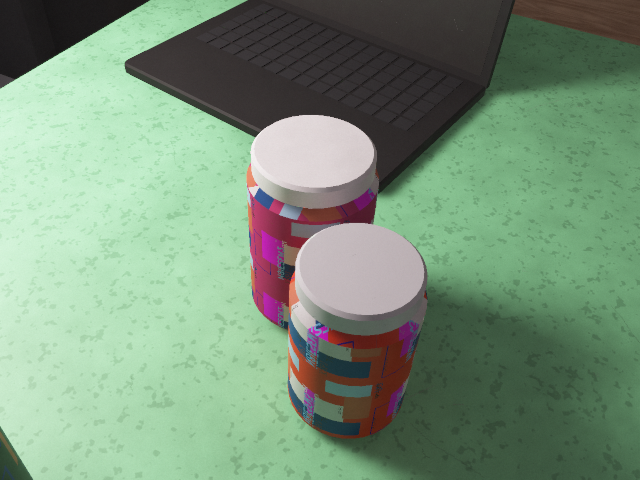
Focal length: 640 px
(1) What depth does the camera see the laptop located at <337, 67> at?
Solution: 65.1 cm
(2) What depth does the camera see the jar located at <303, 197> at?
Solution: 34.1 cm
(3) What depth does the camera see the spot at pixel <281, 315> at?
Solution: 41.3 cm
